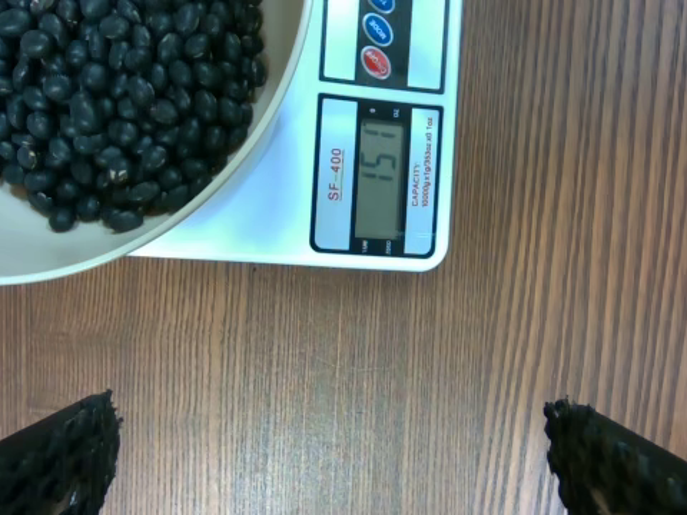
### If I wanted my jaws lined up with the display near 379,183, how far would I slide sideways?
The sideways correction needed to align the end effector with the display near 379,183 is 1.6 cm right.

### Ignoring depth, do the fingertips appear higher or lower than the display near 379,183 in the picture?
The fingertips are lower in the picture.

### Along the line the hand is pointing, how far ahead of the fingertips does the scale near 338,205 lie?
Depth-wise, along the approach, the scale near 338,205 lies in front of the fingers by 11.8 cm.

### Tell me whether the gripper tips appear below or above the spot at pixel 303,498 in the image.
In the image, the gripper tips are above the spot at pixel 303,498.

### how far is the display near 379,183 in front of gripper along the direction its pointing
Measured along the approach axis, the fingertips are short of the display near 379,183 by 12.5 cm.

